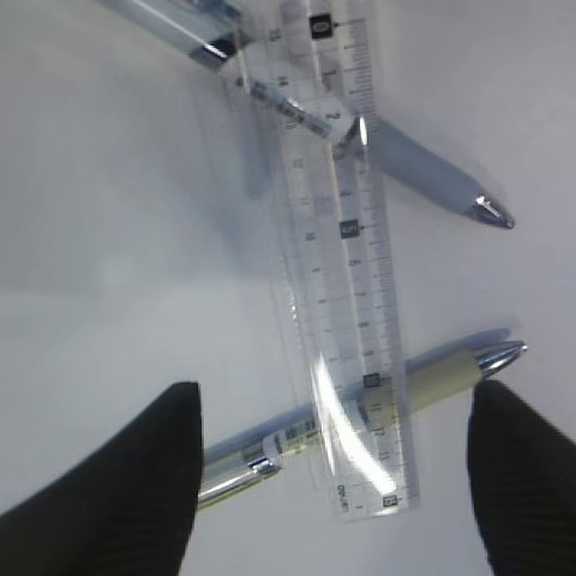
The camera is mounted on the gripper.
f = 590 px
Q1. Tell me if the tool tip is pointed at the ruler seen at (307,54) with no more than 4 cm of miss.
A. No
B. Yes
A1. A

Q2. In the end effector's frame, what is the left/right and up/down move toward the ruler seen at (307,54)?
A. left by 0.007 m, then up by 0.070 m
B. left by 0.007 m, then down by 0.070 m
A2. A

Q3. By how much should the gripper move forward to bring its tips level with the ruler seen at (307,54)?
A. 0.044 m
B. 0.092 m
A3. A

